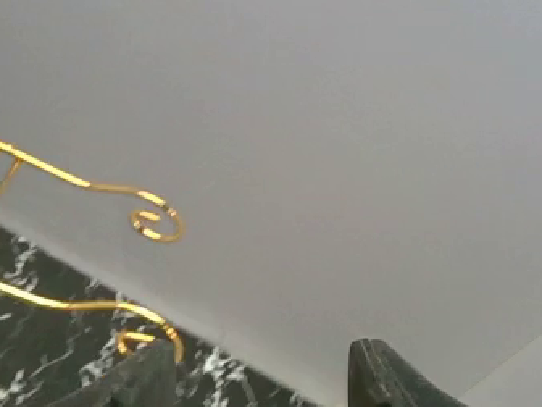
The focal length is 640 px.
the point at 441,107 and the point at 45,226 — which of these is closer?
the point at 441,107

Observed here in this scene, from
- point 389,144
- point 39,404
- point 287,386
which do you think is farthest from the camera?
point 287,386

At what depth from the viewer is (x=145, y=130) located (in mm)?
700

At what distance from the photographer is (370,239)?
2.426 ft

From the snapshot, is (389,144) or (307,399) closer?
(389,144)

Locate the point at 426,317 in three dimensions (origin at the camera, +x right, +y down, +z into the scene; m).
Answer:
(0.197, 0.143, 0.784)

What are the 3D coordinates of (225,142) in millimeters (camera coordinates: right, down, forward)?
(-49, -64, 701)

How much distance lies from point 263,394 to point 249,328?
87 millimetres

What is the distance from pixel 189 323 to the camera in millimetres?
793

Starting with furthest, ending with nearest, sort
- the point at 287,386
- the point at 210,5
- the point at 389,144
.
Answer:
the point at 287,386, the point at 389,144, the point at 210,5

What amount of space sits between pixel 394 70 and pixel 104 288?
1.351ft

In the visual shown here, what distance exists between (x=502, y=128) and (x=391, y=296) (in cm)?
24.0

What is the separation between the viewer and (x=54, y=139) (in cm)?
70.9

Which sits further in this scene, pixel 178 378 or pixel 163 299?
pixel 163 299

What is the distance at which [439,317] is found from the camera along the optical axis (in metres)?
0.782

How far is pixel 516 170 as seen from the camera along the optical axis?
0.683m

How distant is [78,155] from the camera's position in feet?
2.346

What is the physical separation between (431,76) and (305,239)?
0.230 m

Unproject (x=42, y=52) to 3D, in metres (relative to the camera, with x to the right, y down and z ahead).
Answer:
(-0.230, -0.150, 0.669)

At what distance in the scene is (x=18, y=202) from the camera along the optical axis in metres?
0.740

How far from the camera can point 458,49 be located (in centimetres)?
63.4

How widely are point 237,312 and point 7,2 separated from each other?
42.2 cm

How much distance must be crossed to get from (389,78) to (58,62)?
0.337 metres
